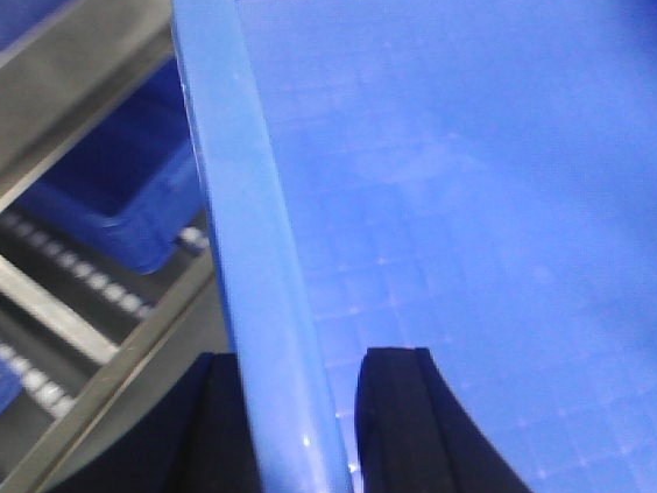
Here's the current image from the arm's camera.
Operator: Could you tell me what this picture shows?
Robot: A close-up from a gripper camera shows the rim and smooth inside of a blue plastic container, with dark gripper fingers at the bottom and blurry metal rails, rollers and another blue container behind.
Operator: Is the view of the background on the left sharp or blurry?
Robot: Blurry
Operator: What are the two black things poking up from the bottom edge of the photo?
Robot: Gripper fingers
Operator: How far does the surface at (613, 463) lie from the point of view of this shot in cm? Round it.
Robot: Estimated at 27 cm.
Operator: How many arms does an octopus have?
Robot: Eight
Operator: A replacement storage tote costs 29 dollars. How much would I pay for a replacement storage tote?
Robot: 29 dollars
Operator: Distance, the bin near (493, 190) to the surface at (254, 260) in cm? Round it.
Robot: Best guess: 23 cm.
